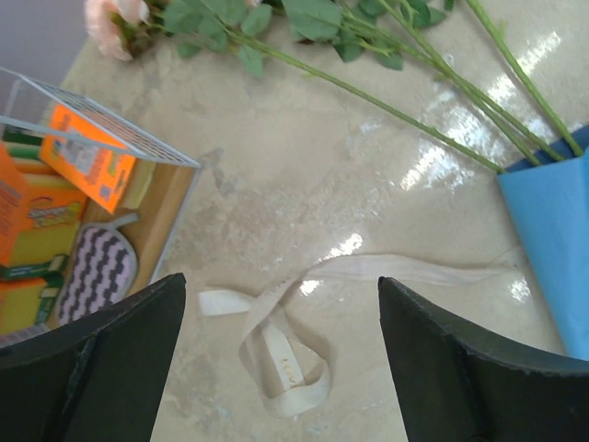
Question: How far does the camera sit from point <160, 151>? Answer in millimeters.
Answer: 380 millimeters

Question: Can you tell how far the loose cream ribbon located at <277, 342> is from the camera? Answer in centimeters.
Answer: 37.2 centimeters

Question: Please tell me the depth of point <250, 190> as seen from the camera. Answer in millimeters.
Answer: 378 millimeters

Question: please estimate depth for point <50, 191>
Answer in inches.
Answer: 15.4 inches

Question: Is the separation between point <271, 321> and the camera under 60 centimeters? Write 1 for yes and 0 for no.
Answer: 1

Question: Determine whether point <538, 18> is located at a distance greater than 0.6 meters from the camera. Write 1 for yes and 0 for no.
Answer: 0

